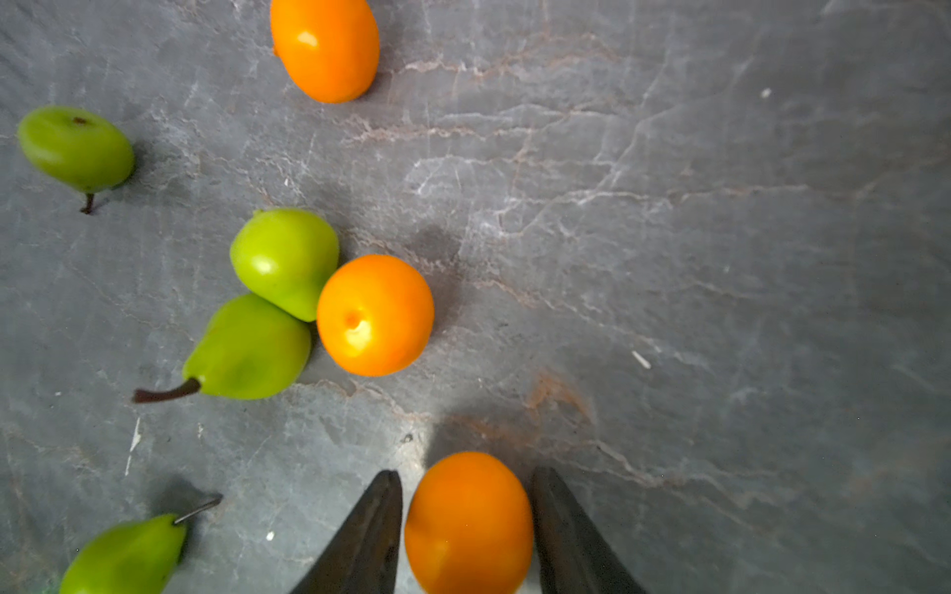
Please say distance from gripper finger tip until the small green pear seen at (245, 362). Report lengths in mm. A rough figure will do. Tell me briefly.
My estimate: 71 mm.
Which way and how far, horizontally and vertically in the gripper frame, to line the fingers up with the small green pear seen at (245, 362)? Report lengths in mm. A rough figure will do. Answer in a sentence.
Go 63 mm left and 27 mm up.
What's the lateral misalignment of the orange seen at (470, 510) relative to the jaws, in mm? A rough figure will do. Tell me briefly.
Looks like 2 mm right.
